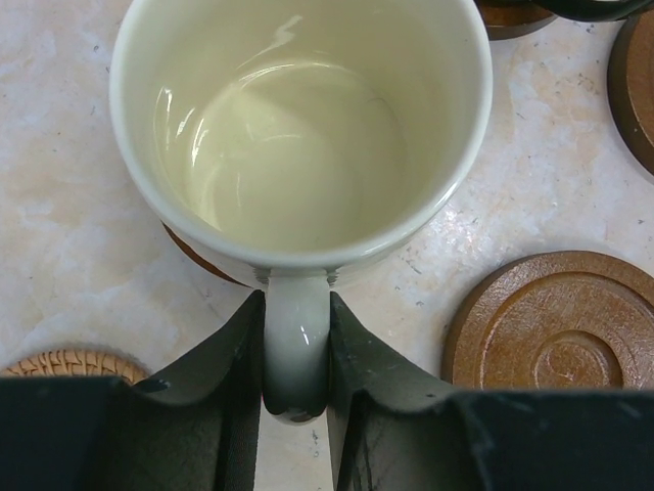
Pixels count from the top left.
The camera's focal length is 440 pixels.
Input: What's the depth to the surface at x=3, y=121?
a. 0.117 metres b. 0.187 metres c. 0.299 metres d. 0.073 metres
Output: b. 0.187 metres
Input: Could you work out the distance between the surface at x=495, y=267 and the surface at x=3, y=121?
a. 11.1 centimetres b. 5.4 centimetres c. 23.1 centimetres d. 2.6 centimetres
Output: c. 23.1 centimetres
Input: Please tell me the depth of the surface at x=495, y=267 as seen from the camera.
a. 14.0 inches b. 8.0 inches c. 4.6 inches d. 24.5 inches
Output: b. 8.0 inches
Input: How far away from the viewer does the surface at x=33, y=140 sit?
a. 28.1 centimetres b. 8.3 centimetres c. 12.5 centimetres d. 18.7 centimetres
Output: d. 18.7 centimetres
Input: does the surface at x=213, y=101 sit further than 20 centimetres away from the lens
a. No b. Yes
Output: a. No
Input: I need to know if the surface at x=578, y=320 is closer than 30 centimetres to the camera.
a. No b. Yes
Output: b. Yes
